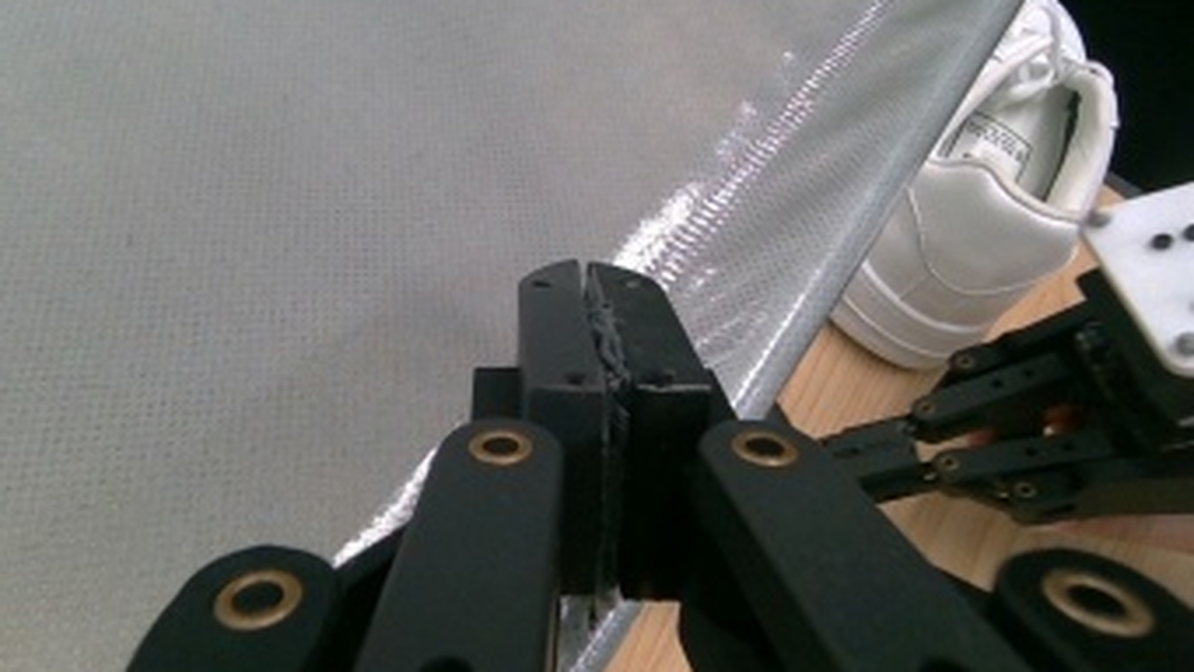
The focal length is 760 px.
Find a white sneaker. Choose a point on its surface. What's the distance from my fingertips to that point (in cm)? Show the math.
Where the fingertips would meet: at (575, 332), depth: about 11.2 cm
White sneaker: at (978, 236), depth: about 29.5 cm
Forward = object depth - fingertip depth = 29.5 - 11.2 = 18.3 cm
Right of the fingertips: about 17.4 cm
Down from the fingertips: about -3.4 cm
Total distance = sqrt(forward^2 + right^2 + down^2) = sqrt(18.3^2 + 17.4^2 + (-3.4)^2) = 25.5 cm
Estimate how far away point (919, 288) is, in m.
0.319
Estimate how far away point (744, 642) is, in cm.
6.8
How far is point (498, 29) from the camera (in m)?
0.164
